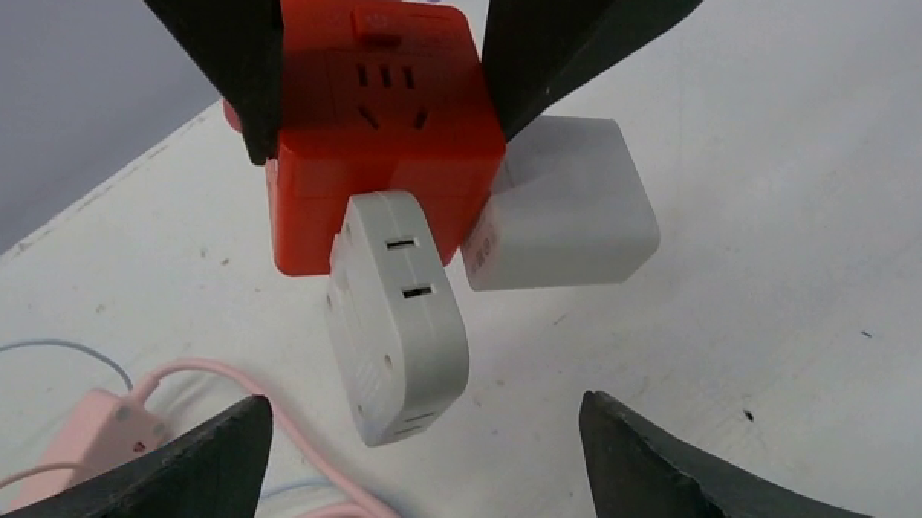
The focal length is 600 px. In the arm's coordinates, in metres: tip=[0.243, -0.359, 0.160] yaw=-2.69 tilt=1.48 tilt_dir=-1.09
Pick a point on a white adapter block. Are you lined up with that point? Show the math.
White adapter block: pixel (392, 307)
Going straight down, the gripper lands at: (428, 407)
Error right in the picture ~ 0.004 m
Error up in the picture ~ 0.008 m
Picture right, in the arm's axes = (cos(yaw), sin(yaw)) = (cos(-2.69), sin(-2.69)) = (-0.900, -0.436)
Picture up, in the arm's axes = (-sin(yaw), cos(yaw)) = (0.436, -0.900)
Move = error right * picture right + error up * picture up = 0.004 * (-0.900, -0.436) + 0.008 * (0.436, -0.900) = (0.000, -0.009) m
Goal = tip + move = (0.243, -0.359) + (0.000, -0.009) = (0.243, -0.368) m
Length of the move = sqrt(0.000**2 + (-0.009)**2) = 0.009 m
Lined up (within 0.02 m)? 0.009 < 0.02, so yes
